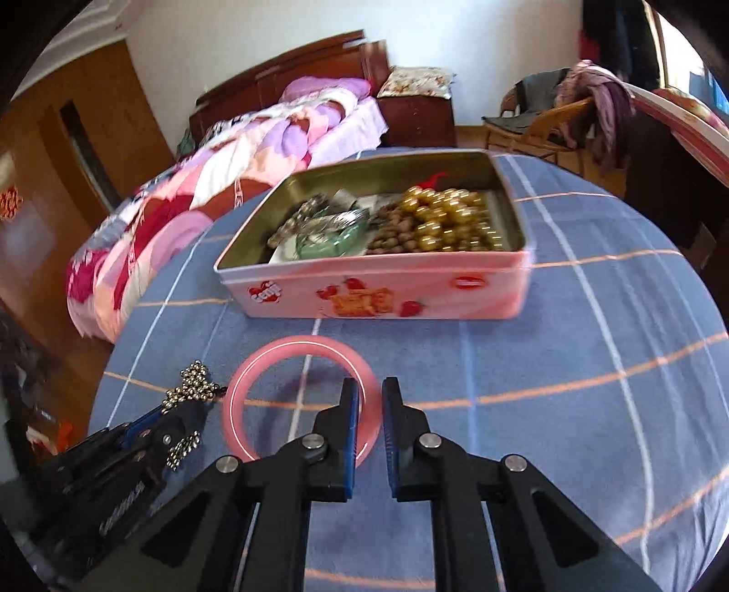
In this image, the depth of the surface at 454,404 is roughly 5.0 inches.
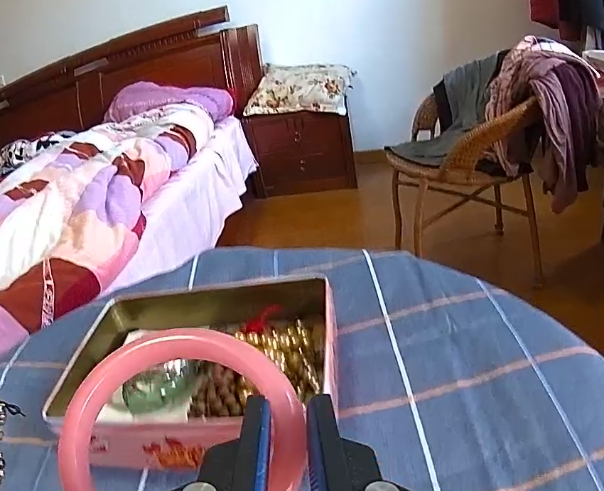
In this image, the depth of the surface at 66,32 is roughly 88.3 inches.
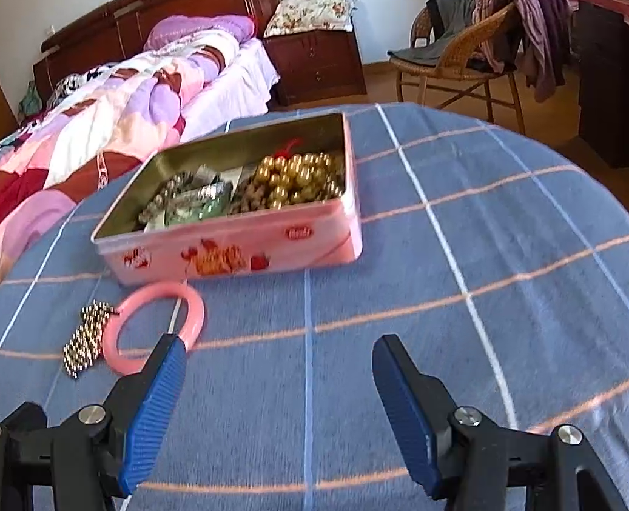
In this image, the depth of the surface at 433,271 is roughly 8.6 inches.
